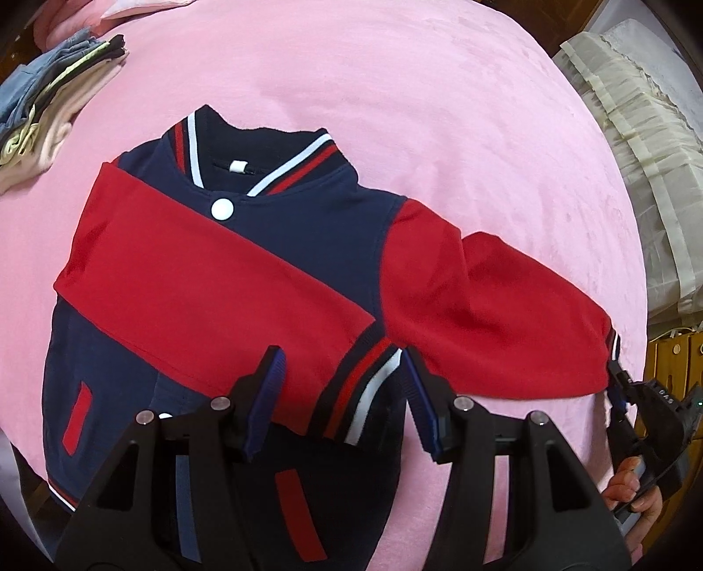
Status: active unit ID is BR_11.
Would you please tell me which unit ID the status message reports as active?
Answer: The active unit ID is BR_11.
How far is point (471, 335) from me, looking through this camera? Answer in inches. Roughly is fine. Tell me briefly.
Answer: 7 inches from the camera.
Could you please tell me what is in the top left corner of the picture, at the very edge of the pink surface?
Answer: It is a stack of folded clothes.
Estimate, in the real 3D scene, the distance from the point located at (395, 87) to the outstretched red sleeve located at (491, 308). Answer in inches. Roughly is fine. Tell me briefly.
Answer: Just about 11 inches.
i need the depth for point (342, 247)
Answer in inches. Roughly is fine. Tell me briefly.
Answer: Somewhere near 7 inches.
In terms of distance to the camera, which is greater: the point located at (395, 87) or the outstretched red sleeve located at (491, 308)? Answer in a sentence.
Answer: It's the point located at (395, 87).
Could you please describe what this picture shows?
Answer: A navy and red jacket lies on a pink surface with one sleeve folded across its front and the other stretched out to the side, while black gripper jaws reach in from the bottom and a hand holds another black device at the right.
